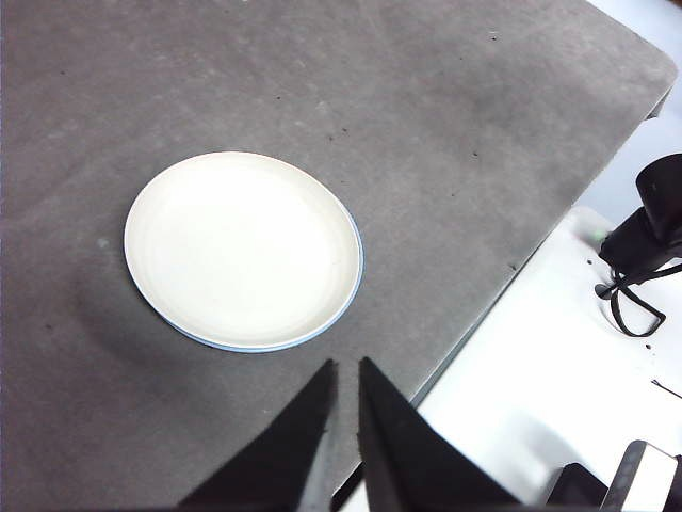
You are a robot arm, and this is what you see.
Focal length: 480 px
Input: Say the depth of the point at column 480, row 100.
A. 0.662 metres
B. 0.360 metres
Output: A
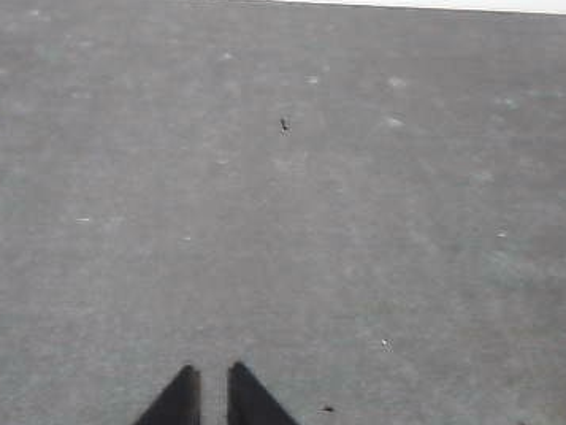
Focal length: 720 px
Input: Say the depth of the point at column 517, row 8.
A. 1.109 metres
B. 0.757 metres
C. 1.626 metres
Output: B
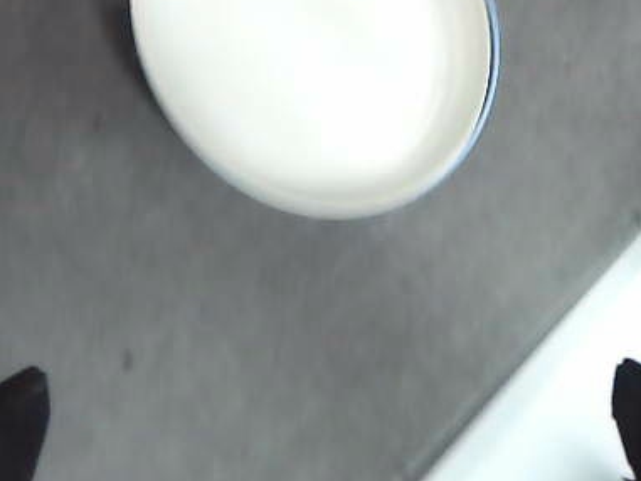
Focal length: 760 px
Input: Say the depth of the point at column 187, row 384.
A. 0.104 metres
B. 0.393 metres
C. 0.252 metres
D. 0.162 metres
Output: B
